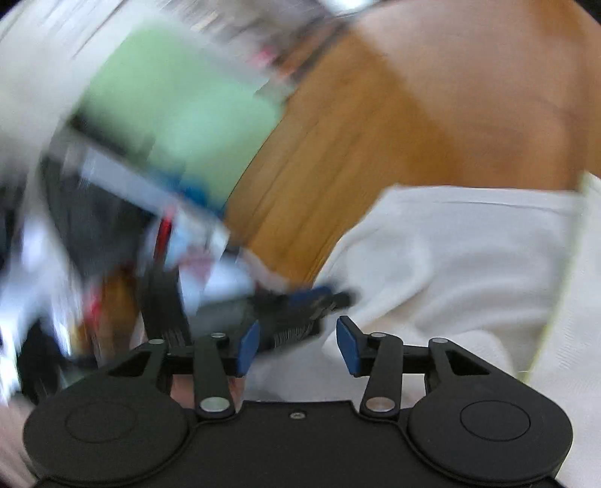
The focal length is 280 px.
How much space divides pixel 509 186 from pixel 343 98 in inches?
12.72

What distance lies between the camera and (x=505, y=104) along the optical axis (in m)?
0.186

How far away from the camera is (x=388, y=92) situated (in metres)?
0.323

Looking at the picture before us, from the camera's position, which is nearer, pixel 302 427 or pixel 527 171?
pixel 302 427

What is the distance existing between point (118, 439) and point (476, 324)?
18.9cm

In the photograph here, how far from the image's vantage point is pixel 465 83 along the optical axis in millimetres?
230

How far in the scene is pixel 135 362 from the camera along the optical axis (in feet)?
0.248

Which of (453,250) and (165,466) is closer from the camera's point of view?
(165,466)

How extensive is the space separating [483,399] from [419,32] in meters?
0.547

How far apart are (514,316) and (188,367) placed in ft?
0.578

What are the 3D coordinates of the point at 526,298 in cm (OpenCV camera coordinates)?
(14.3, 2.5, 13.0)

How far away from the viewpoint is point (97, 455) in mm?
33

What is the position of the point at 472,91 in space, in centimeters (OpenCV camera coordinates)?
(19.0, -18.1, 22.1)

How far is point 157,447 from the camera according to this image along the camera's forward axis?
0.128ft

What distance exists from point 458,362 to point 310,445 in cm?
5.8

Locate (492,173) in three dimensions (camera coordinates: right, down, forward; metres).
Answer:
(0.157, -0.068, 0.180)

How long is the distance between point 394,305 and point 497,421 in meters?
0.158

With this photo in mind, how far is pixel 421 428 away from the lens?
46 millimetres

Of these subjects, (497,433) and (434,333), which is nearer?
(497,433)

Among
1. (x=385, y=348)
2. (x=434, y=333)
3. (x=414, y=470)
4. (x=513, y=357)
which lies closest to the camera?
(x=414, y=470)

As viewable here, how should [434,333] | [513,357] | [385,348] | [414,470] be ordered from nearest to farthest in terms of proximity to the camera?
[414,470] < [385,348] < [513,357] < [434,333]

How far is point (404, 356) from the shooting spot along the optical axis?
0.083 metres

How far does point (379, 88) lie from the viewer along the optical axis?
1.125 feet
